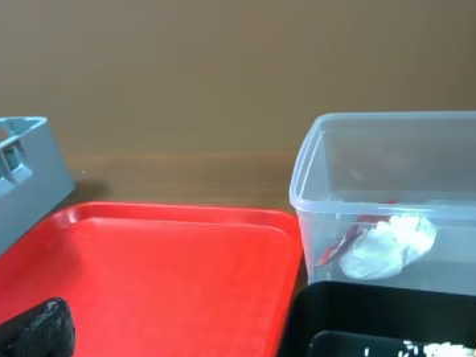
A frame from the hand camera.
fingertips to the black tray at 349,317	0.24 m
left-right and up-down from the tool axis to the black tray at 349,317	right 0.05 m; down 0.16 m
